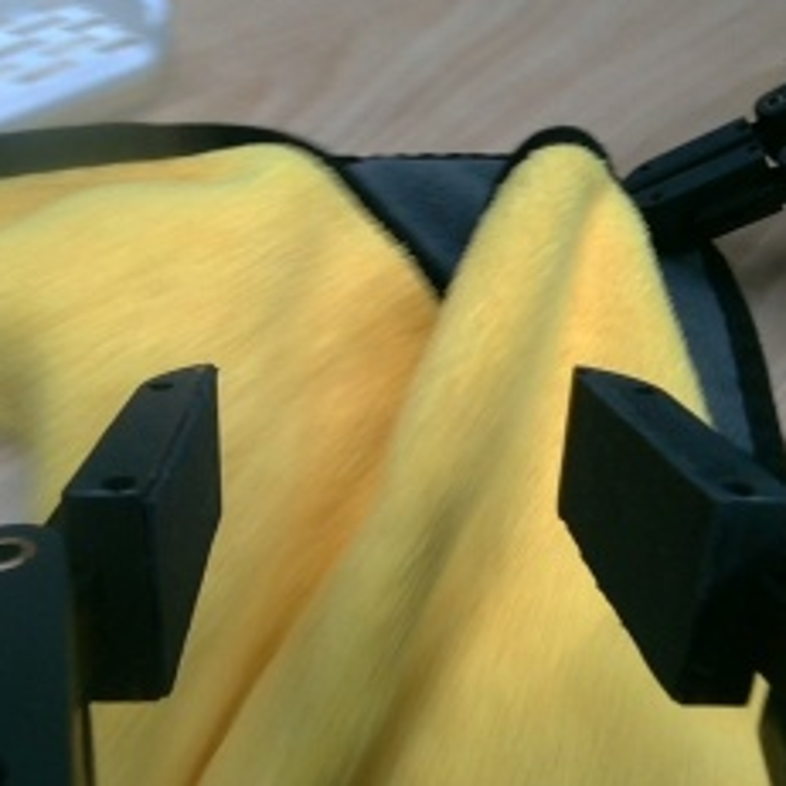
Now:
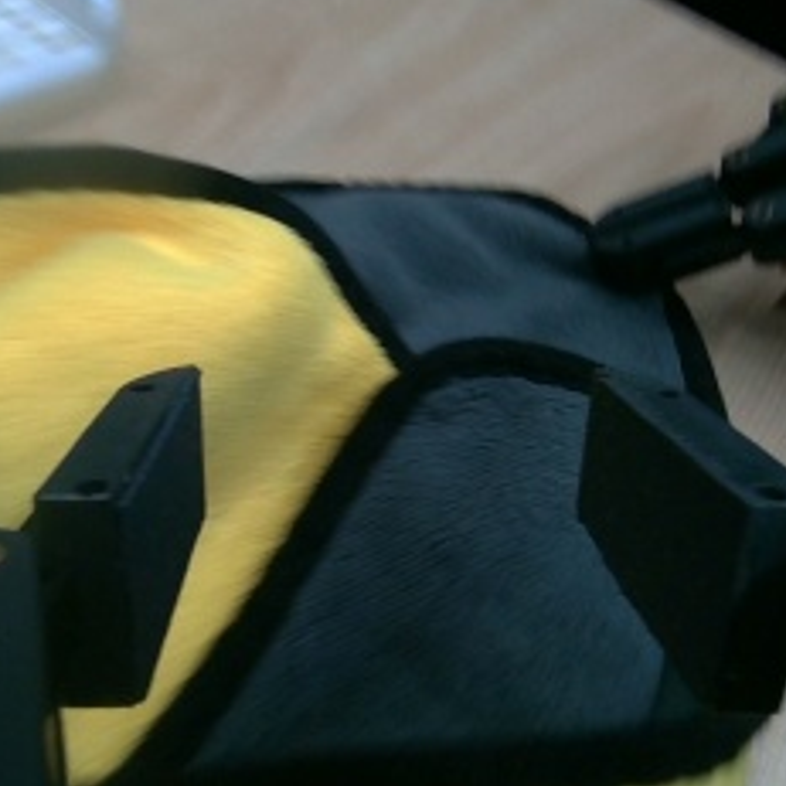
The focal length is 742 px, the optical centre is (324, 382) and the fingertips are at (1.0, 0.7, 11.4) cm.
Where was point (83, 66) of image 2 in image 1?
[133, 64]
